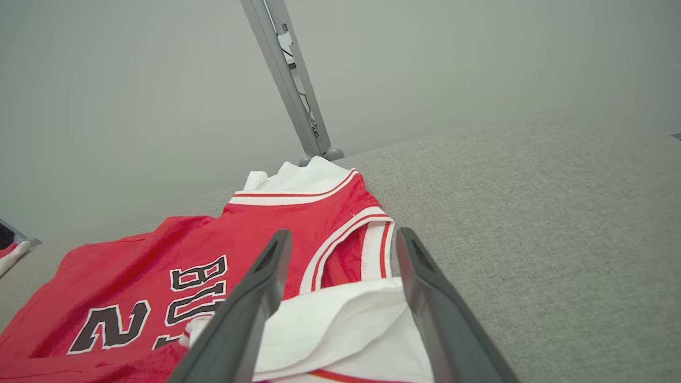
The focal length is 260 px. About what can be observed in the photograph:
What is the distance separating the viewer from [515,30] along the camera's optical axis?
0.464 metres

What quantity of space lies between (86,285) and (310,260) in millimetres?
237

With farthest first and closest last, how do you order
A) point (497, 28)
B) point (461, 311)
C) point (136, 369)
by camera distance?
point (497, 28) > point (136, 369) > point (461, 311)

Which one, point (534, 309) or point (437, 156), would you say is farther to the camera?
point (437, 156)

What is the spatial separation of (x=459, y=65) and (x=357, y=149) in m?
0.270

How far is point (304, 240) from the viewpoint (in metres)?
0.226

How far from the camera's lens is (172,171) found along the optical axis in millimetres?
647

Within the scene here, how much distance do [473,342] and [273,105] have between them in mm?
552

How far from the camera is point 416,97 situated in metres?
0.544

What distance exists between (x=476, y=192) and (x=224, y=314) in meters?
0.229

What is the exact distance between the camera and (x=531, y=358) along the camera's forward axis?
13.3cm

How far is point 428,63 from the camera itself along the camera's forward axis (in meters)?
0.500

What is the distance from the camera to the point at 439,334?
64mm

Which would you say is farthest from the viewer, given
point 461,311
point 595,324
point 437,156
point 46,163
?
point 46,163

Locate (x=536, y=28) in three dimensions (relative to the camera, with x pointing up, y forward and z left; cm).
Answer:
(29.9, 46.3, -36.6)

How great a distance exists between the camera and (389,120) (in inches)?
22.77

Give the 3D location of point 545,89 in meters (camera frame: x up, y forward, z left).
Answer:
(0.215, 0.540, -0.440)

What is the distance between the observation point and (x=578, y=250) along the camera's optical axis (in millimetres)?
170

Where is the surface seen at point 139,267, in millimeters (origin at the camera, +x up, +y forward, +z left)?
(-76, 250, 194)

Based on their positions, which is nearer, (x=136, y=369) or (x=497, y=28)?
(x=136, y=369)

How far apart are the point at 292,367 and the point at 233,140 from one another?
1.794 ft

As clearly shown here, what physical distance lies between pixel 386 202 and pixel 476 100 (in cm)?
44.2

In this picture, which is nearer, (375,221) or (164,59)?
(375,221)
